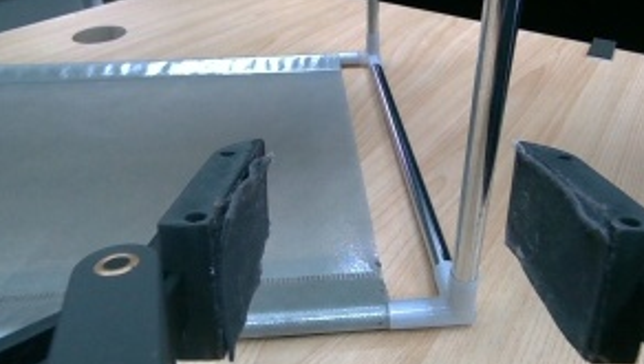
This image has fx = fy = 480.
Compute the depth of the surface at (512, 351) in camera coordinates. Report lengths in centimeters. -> The depth is 18.7 centimeters.
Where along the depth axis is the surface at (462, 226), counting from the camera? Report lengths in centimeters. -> Maybe 17.6 centimeters.
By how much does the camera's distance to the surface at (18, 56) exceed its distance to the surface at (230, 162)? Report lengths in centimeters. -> That's about 33.9 centimeters.
